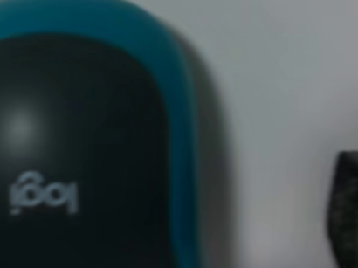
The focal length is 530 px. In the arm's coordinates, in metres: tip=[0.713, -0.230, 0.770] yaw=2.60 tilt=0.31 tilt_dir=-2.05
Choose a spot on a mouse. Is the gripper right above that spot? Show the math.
Mouse: at (56, 138)
Going straight down, the gripper lands at: (134, 191)
Error right in the image ≈ -0.014 m
Error up in the image ≈ 0.020 m
Image right, in the arm's axes = (cos(yaw), sin(yaw)) = (cos(2.60), sin(2.60)) = (-0.857, 0.516)
Image up, in the arm's axes = (-sin(yaw), cos(yaw)) = (-0.516, -0.857)
Move = error right * image right + error up * image up = -0.014 * (-0.857, 0.516) + 0.020 * (-0.516, -0.857) = (0.002, -0.024) m
Goal = tip + move = (0.713, -0.230) + (0.002, -0.024) = (0.715, -0.254) m
Length of the move = sqrt(0.002^2 + (-0.024)^2) = 0.024 m
Lined up (within 0.02 m)? 0.024 >= 0.02, so no
